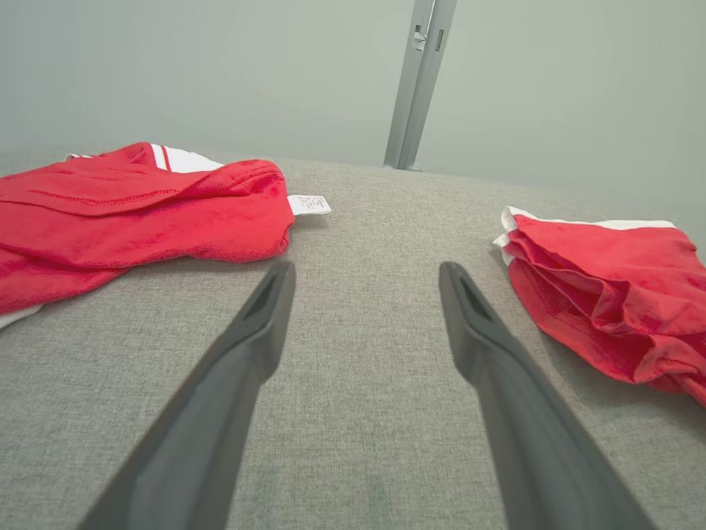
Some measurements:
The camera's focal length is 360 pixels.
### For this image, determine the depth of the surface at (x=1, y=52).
56.9cm from the camera.

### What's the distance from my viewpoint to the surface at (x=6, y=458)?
Approximately 14.6cm.

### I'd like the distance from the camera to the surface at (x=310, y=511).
Looks like 15.2cm.

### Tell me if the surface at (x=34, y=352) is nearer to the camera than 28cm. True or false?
True

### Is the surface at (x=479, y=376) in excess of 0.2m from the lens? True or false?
False

